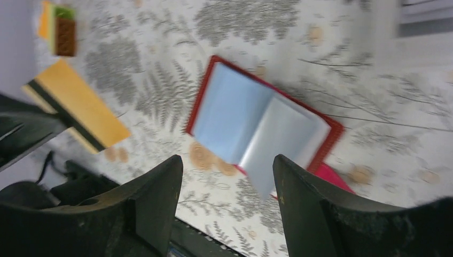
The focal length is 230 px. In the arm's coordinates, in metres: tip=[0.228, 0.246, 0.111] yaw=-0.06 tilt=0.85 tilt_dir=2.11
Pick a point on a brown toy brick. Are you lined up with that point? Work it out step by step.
Brown toy brick: at (65, 25)
Spot straight below the gripper: (284, 130)
Error right in the picture ≈ -0.378 m
Error up in the picture ≈ 0.148 m
Picture right, in the arm's axes = (cos(yaw), sin(yaw)) = (cos(-0.06), sin(-0.06)) = (0.998, -0.060)
Picture up, in the arm's axes = (-sin(yaw), cos(yaw)) = (0.060, 0.998)
Move = error right · picture right + error up · picture up = -0.378 · (0.998, -0.060) + 0.148 · (0.060, 0.998) = (-0.368, 0.170) m
New position = tip + move = (0.228, 0.246) + (-0.368, 0.170) = (-0.140, 0.416) m
Length of the move = √((-0.368)² + 0.170²) = 0.405 m
Lined up (within 0.02 m)? 0.405 ≥ 0.02, so no
